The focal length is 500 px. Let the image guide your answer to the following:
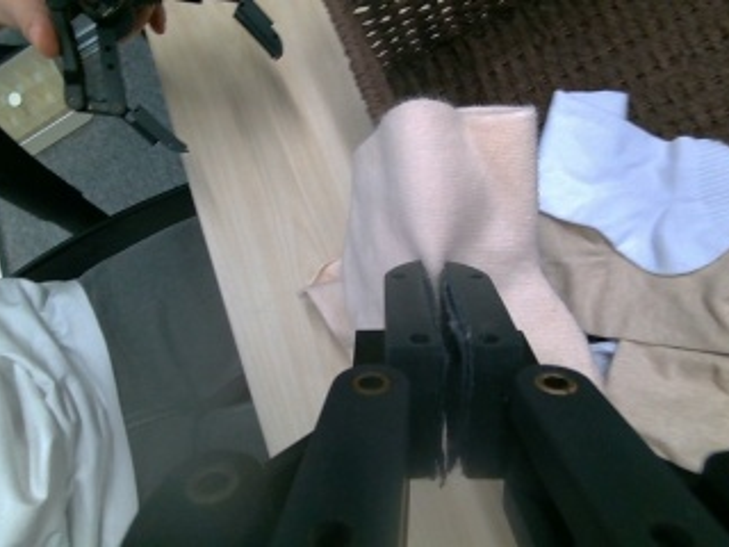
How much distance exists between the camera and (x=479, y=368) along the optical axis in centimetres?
7.7

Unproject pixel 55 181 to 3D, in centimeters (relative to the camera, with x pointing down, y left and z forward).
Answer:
(-10.8, 35.9, 59.3)

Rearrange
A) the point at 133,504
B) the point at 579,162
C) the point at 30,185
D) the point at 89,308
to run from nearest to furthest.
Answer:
the point at 579,162
the point at 133,504
the point at 89,308
the point at 30,185

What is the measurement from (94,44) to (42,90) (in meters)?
1.253

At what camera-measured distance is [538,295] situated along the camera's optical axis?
0.135 metres

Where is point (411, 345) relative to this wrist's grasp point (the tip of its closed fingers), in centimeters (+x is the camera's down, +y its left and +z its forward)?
(0.5, 0.7, -3.3)

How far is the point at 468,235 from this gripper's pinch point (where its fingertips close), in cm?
2.5

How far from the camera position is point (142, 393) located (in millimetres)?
450

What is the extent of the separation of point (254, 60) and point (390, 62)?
123mm

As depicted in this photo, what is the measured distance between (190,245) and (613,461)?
1.572ft

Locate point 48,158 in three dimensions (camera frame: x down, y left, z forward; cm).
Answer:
(-30.9, 84.3, 136.2)

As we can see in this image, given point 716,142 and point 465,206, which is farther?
point 716,142

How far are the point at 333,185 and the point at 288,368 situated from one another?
0.134m

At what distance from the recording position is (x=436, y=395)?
79 millimetres

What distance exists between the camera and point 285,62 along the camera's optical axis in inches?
15.60

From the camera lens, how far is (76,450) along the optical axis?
397 mm

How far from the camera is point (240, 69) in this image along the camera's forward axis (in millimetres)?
407

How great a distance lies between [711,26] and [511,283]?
307mm

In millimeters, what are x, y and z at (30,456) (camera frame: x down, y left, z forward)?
(136, 246, 377)

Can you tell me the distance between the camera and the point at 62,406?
1.306ft

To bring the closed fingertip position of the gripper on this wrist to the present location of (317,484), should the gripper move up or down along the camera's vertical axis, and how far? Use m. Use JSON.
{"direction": "down", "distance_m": 0.016}

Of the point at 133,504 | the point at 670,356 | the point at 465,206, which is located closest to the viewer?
the point at 465,206

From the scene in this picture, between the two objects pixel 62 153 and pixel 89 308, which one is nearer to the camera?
pixel 89 308

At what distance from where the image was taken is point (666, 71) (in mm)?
313

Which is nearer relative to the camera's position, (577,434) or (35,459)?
(577,434)

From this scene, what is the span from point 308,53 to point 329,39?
0.063 ft

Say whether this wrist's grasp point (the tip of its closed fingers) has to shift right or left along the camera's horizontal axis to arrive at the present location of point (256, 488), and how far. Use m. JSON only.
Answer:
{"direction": "left", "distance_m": 0.027}
